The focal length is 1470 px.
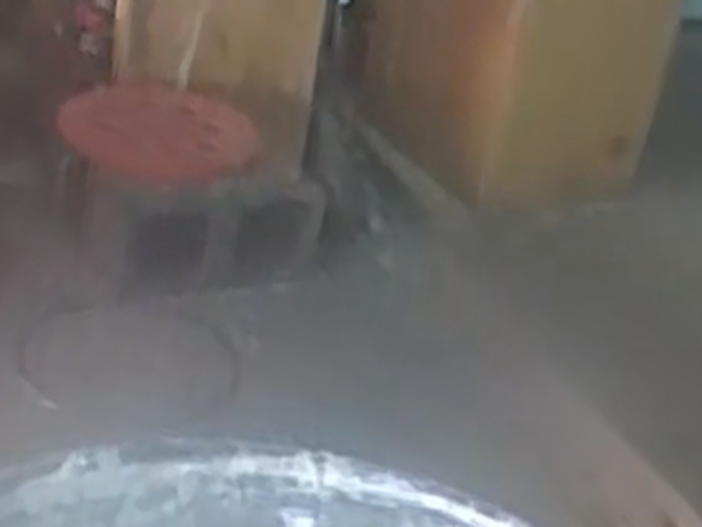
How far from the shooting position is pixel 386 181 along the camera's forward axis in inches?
109.08

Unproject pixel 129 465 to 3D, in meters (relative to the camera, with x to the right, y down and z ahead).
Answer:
(-0.147, 0.135, 0.970)

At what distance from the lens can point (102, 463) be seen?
960mm

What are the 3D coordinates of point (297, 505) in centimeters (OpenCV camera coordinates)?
(-3.7, 16.7, 101.5)

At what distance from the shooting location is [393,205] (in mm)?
2784

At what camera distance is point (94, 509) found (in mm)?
971

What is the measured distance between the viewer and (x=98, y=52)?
2.52m

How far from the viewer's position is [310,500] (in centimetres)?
101.6

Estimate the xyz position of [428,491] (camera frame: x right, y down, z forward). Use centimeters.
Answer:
(5.1, 15.3, 100.5)

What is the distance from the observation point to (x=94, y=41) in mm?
2484

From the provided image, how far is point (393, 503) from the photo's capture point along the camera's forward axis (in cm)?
100.6

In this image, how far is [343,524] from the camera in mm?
1024
